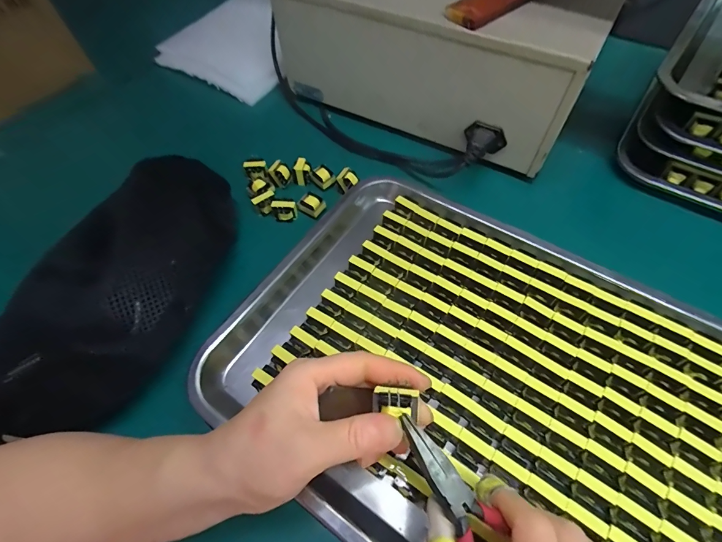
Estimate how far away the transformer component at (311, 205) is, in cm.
38.7
